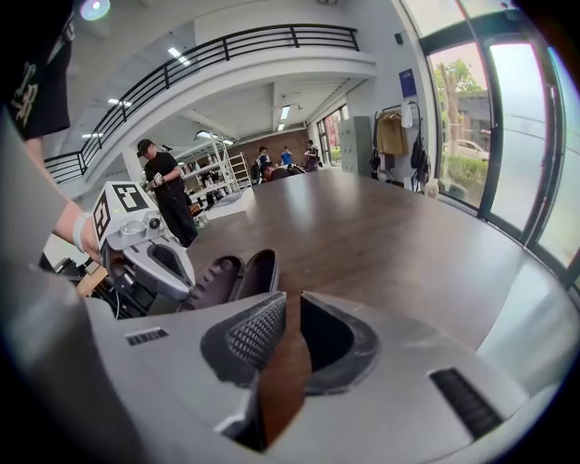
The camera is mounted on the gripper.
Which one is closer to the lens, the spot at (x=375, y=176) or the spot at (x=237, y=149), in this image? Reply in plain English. Of the spot at (x=375, y=176) and the spot at (x=237, y=149), the camera is closer to the spot at (x=375, y=176).
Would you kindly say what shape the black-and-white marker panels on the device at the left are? The marker panels are roughly square.
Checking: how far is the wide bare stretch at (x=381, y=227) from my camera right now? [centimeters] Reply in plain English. The distance from the camera to the wide bare stretch at (x=381, y=227) is 28 cm.
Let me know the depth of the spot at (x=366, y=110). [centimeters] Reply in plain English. The spot at (x=366, y=110) lies at roughly 238 cm from the camera.
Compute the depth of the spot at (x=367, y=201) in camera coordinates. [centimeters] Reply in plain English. From the lens, the spot at (x=367, y=201) is about 40 cm away.
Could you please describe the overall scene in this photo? This is a wide-angle view across a large table in a bright, high-ceilinged room with an upper level and tall glass doors. A hand-held gripper is in use at the left, and the jaws of the camera's own gripper are in the foreground. Several people can be seen further back, near some shelving.
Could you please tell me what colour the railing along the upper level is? The railing is black.
